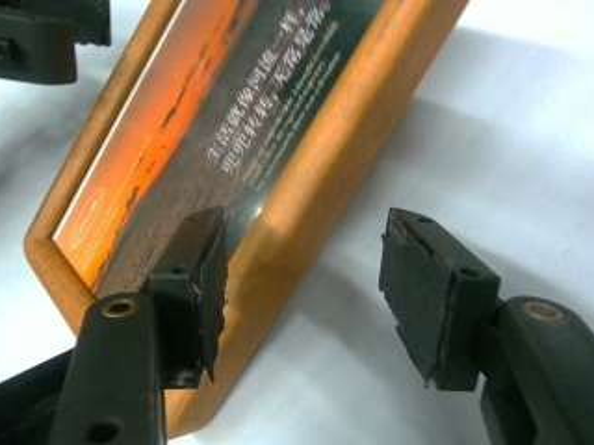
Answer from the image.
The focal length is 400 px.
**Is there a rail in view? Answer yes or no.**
yes

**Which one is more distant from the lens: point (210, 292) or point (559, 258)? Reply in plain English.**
My answer is point (559, 258).

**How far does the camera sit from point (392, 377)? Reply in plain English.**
Maybe 12.3 centimetres.

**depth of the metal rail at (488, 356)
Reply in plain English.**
I can't find the metal rail in this picture.

